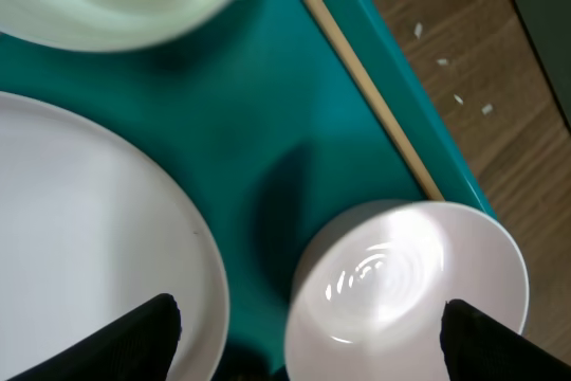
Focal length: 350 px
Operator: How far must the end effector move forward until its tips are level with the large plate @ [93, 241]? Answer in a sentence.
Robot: The fingertips would draw level with the large plate @ [93, 241] after a forward move of 6.3 cm.
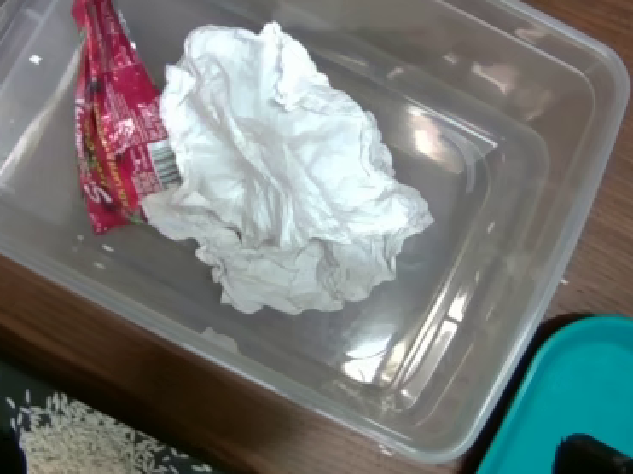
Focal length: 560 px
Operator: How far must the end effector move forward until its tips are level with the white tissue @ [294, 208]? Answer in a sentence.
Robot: The fingertips would draw level with the white tissue @ [294, 208] after a forward move of 19.9 cm.
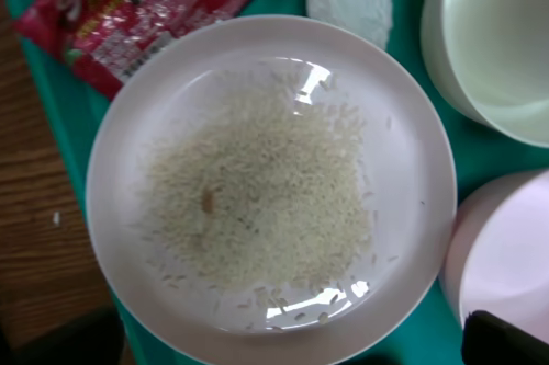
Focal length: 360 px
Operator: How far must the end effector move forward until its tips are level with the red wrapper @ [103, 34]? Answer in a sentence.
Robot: The fingertips would draw level with the red wrapper @ [103, 34] after a forward move of 9.8 cm.
